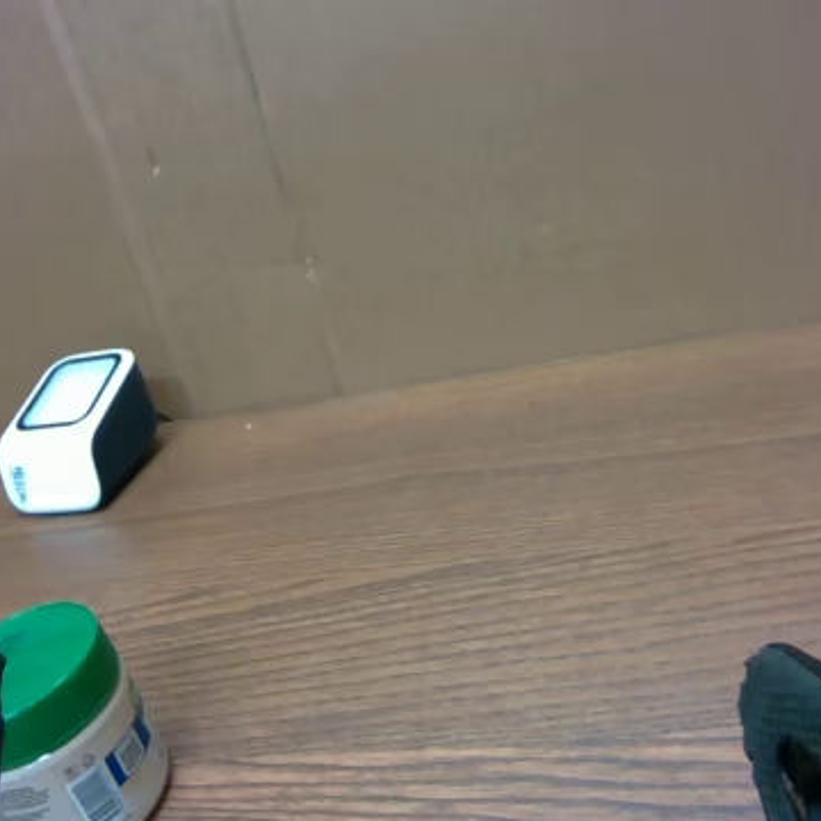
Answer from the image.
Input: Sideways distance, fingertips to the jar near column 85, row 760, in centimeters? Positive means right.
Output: -11.5
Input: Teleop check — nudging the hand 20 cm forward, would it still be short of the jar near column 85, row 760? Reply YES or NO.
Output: NO
